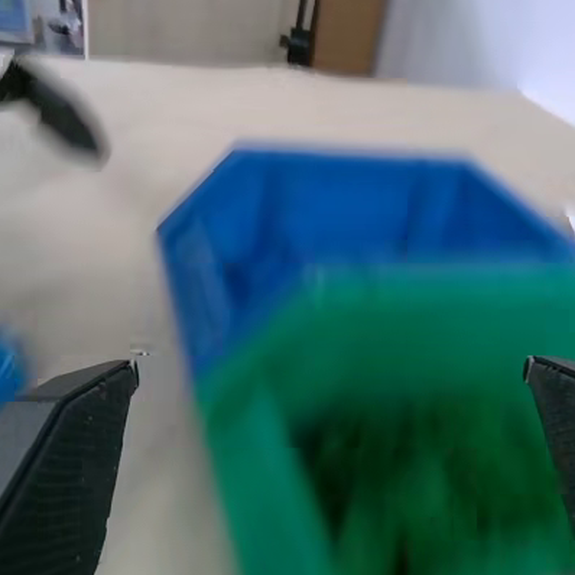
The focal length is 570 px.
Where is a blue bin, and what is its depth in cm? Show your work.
Pixel: (275, 215)
Edges: (167, 277), (494, 179)
Span in pixels = sqrt((494 - 167)^2 + (277 - 179)^2) = 341 px
Actual span ≈ 17.9 cm
Distance from the camera = focal length * actual span / span in pixels = 570 * 17.9 / 341 = 29.9 cm
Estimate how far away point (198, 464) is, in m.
0.219
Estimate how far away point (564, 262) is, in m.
0.243
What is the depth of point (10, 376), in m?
0.225
